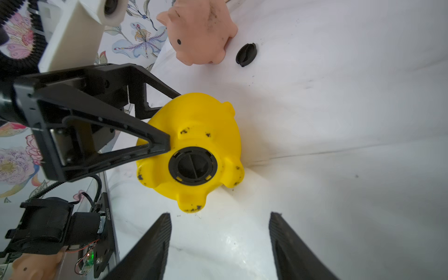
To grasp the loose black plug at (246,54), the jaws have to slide right.
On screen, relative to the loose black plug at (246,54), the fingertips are lower.
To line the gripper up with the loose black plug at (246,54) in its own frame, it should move 4.0 cm to the right and 8.3 cm up.
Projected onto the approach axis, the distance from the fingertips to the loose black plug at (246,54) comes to 20.4 cm.
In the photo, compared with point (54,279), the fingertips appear higher.
